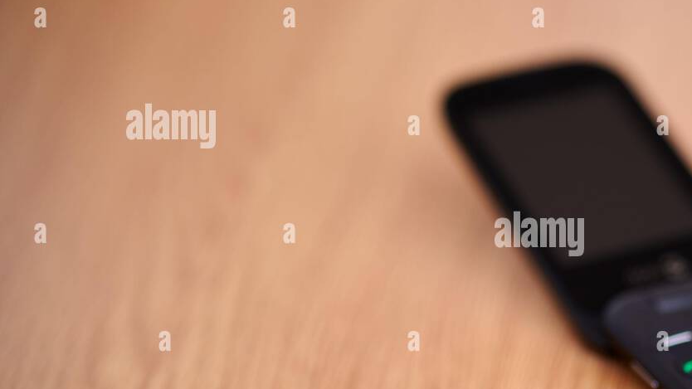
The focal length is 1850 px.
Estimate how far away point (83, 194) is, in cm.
55.2
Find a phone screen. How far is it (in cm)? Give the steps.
Location: (592, 182)
Edge pixels: (484, 80), (686, 274)
Span in the image = √((686 − 484)² + (274 − 80)²) = 280 px
Actual span ≈ 7.9 cm
Depth = focal length × actual span ÷ span in the image = 1850 × 7.9 ÷ 280 = 52.2 cm
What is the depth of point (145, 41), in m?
0.626
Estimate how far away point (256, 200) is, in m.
0.555
